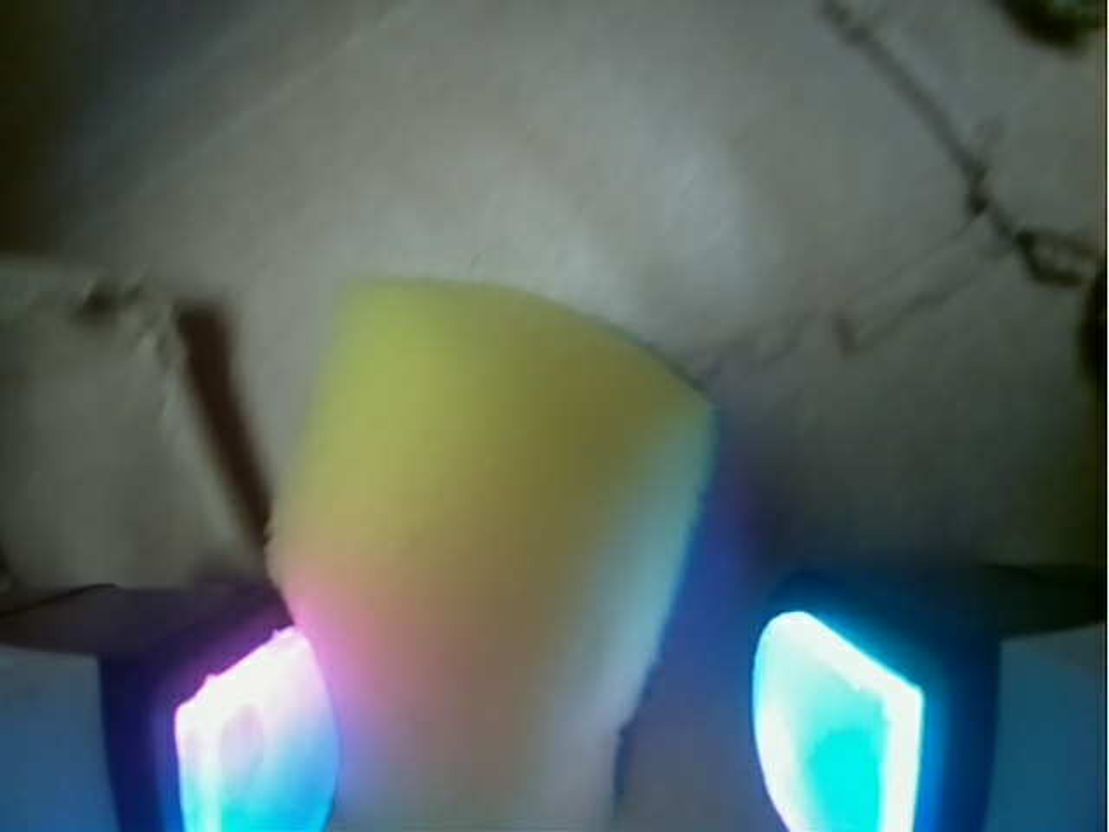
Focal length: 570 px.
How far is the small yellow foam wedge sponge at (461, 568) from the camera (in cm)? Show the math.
Actual size ≈ 5.3 cm
Edges: (276, 512), (663, 630)
Apparent size = sqrt((663 - 276)^2 + (630 - 512)^2) = 405 px
Distance from the camera = focal length * actual size / apparent size = 570 * 5.3 / 405 = 7.5 cm
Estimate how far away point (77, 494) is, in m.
0.08
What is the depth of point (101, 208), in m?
0.08
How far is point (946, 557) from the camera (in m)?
0.07
